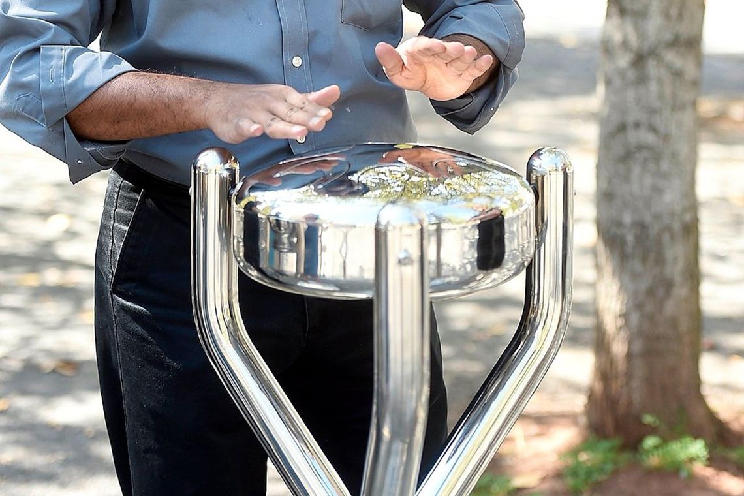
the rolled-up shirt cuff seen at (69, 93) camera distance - 226.1 cm.
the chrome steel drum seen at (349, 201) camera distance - 196.1 cm.
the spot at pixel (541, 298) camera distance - 216.3 cm.
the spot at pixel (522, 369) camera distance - 213.8 cm.
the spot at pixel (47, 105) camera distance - 227.2 cm.
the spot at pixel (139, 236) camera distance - 259.8 cm.
